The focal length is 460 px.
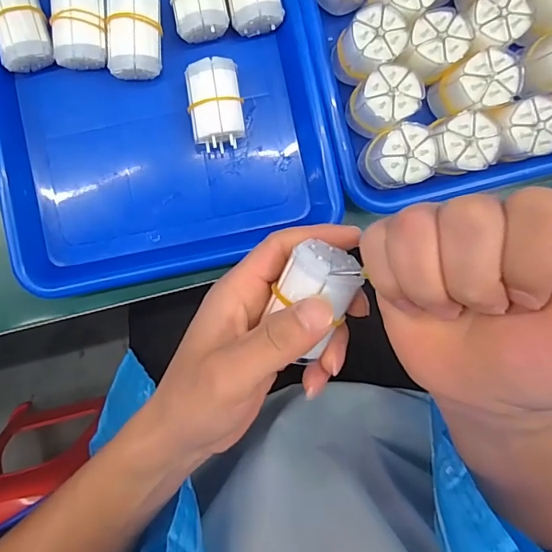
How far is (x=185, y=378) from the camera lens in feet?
0.776

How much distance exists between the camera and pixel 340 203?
0.337 metres

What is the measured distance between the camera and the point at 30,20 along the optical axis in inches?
11.32

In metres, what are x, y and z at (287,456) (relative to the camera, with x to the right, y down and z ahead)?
(0.005, 0.135, 0.384)

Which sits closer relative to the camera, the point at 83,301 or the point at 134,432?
the point at 134,432

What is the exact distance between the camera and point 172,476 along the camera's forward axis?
28.1cm

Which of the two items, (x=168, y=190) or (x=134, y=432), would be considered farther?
(x=168, y=190)

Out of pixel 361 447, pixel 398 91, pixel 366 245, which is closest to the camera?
pixel 366 245

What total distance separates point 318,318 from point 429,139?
15.6 centimetres

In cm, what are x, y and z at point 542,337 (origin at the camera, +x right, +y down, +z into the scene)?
(10.0, 2.1, 19.7)

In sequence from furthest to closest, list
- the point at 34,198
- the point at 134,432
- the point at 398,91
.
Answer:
the point at 34,198 → the point at 398,91 → the point at 134,432

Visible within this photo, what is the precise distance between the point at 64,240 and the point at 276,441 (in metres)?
0.232

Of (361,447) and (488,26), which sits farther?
(361,447)

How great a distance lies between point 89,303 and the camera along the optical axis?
13.98 inches

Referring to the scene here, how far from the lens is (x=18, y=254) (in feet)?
1.036

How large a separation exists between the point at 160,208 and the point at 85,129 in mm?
89

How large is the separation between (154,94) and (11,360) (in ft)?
3.947

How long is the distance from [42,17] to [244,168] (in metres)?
0.189

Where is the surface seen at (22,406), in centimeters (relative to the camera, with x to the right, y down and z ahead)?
(-60.0, 30.5, 106.5)

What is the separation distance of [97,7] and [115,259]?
189 mm

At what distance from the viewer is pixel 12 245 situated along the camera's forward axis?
31.4 cm

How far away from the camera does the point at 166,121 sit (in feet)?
1.107

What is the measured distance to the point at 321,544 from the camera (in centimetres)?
31.0
